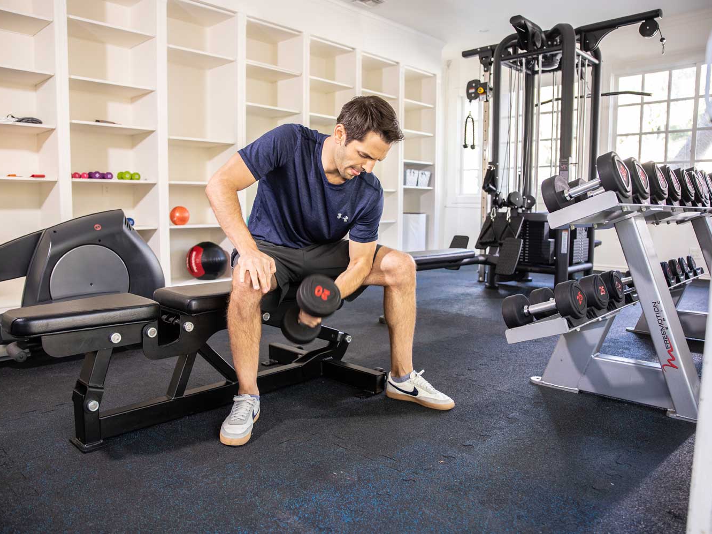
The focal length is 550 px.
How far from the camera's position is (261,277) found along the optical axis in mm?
1565

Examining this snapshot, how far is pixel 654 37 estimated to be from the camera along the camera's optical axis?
18.0 feet

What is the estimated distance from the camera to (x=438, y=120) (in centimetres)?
587

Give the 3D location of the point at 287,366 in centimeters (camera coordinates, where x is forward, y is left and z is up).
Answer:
(208, 26, -38)

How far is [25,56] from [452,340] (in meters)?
3.05

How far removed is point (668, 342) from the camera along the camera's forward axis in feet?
5.82

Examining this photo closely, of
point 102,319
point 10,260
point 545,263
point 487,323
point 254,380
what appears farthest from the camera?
point 545,263

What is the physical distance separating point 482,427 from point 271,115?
357cm

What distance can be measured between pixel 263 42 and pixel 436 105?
201cm

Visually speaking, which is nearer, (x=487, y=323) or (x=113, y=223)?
(x=113, y=223)

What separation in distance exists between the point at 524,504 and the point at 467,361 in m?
1.20

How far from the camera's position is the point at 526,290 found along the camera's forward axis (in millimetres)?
4496

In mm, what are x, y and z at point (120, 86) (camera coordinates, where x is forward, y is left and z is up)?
(3468, 1494, 1146)

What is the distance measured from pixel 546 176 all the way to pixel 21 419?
575 centimetres

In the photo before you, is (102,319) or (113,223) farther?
(113,223)

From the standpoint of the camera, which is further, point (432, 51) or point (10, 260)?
point (432, 51)

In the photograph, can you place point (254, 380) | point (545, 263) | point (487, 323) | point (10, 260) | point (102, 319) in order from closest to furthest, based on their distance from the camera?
point (102, 319) < point (254, 380) < point (10, 260) < point (487, 323) < point (545, 263)

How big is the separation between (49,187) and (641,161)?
5337mm

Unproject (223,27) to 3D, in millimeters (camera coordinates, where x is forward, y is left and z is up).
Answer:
(4096, 991, 1787)

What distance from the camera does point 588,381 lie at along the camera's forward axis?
2027mm

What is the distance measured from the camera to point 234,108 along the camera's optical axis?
13.3ft

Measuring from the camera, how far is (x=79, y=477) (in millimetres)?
1363

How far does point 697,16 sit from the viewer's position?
524 cm
